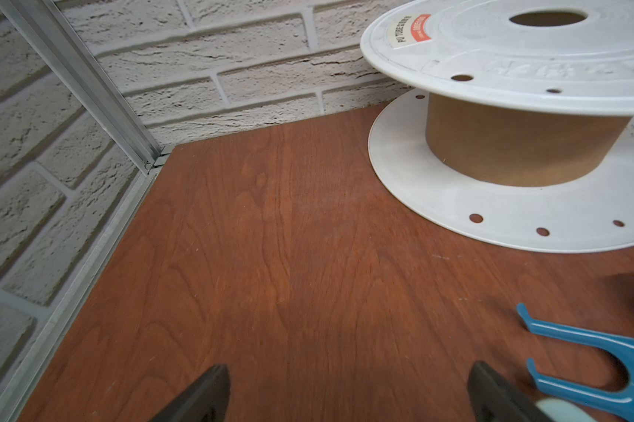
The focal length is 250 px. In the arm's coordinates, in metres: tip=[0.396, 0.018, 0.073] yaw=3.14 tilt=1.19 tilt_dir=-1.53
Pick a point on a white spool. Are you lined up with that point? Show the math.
White spool: at (617, 62)
Going straight down, the gripper lands at: (362, 403)
Error right in the picture ≈ 0.164 m
Error up in the picture ≈ 0.143 m
Picture right, in the arm's axes = (cos(yaw), sin(yaw)) = (cos(3.14), sin(3.14)) = (-1.000, 0.002)
Picture up, in the arm's axes = (-sin(yaw), cos(yaw)) = (-0.002, -1.000)
Move = error right · picture right + error up · picture up = 0.164 · (-1.000, 0.002) + 0.143 · (-0.002, -1.000) = (-0.164, -0.143) m
Goal = tip + move = (0.396, 0.018) + (-0.164, -0.143) = (0.232, -0.125) m
Length of the move = √((-0.164)² + (-0.143)²) = 0.218 m
Lined up (within 0.02 m)? 0.218 ≥ 0.02, so no
